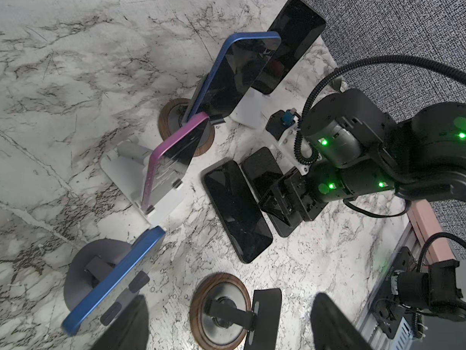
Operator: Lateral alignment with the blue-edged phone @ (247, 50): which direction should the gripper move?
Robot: Right.
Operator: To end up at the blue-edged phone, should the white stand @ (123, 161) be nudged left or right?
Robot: Right.
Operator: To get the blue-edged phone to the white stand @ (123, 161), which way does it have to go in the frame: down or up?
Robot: Down.
